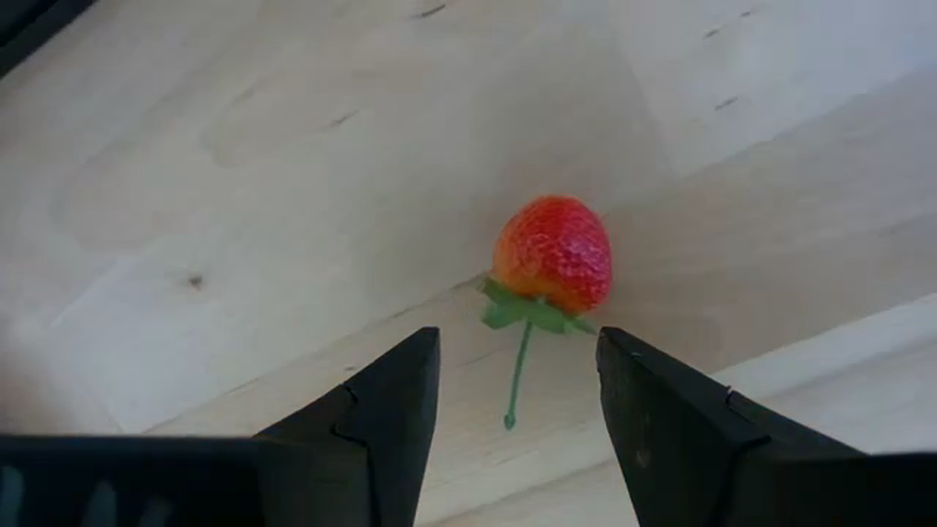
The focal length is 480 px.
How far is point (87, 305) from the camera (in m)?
0.14
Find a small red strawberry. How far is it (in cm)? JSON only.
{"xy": [551, 283], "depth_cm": 10.5}
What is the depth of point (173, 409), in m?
0.14
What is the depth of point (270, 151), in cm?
11.5
